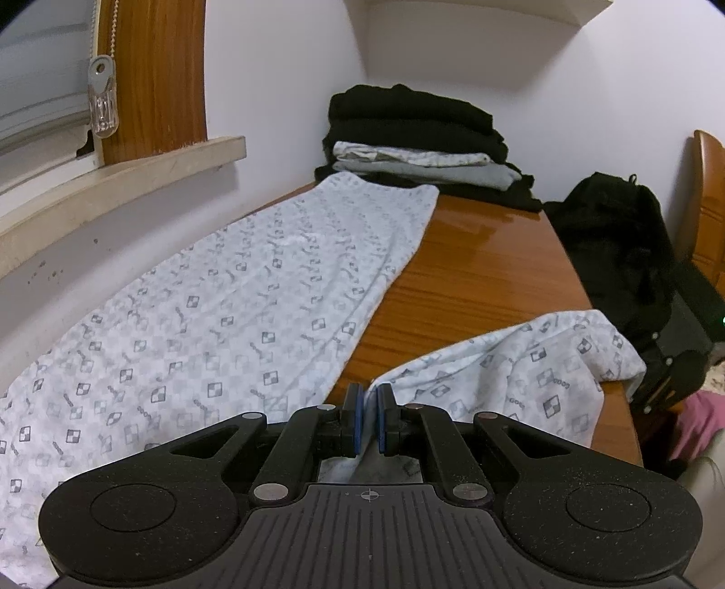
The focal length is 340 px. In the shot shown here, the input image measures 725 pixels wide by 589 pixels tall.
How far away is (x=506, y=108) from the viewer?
653 millimetres

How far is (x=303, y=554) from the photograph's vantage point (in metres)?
0.041

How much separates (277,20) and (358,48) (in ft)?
1.045

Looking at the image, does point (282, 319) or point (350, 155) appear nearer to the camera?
point (282, 319)

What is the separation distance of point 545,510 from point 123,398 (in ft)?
0.637

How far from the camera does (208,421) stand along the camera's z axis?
144 mm

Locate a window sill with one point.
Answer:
[113,181]

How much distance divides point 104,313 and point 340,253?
0.219 metres

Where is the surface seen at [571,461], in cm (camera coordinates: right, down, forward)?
(4.6, 3.6, 6.1)

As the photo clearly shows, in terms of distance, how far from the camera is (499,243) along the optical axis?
374mm

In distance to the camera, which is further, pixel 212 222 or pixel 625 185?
pixel 625 185

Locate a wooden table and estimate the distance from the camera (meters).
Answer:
[480, 272], 0.311 meters

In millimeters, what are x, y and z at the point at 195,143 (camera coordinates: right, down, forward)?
(-180, -165, 288)

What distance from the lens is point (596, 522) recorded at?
41 millimetres

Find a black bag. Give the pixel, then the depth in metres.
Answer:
(625, 254), 0.558 metres

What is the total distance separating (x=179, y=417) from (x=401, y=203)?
393 mm

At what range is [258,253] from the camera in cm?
30.4

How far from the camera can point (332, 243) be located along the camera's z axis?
331mm

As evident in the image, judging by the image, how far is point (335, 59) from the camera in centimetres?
53.4

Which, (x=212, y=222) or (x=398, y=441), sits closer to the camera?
(x=398, y=441)
